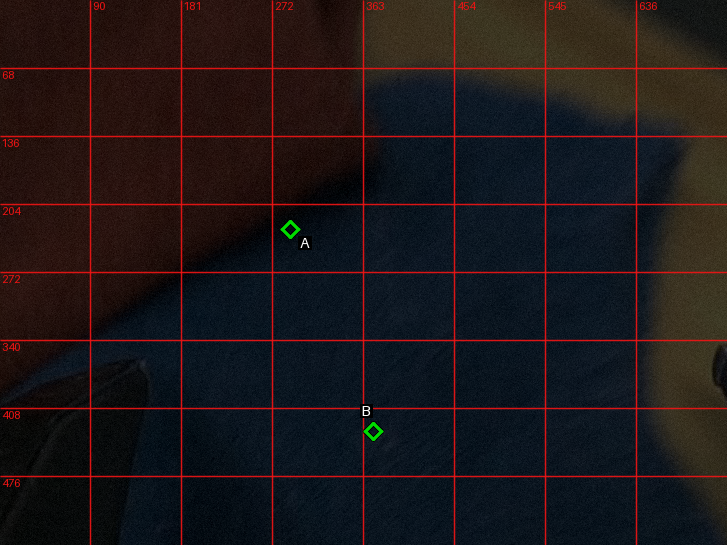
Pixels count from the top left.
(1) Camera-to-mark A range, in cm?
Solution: 13.0 cm
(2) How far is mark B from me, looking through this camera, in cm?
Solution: 11.3 cm
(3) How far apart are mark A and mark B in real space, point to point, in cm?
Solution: 3.5 cm
